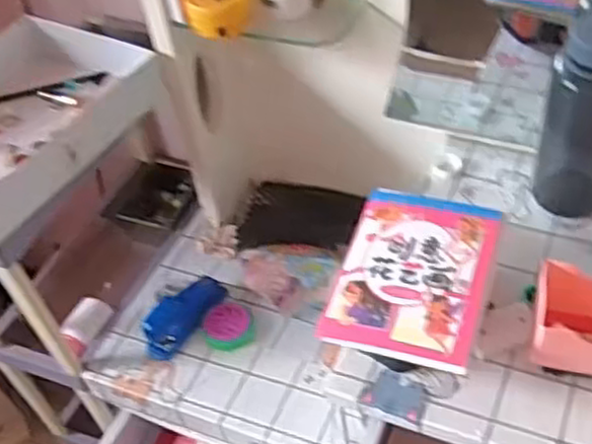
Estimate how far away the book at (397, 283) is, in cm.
67.4
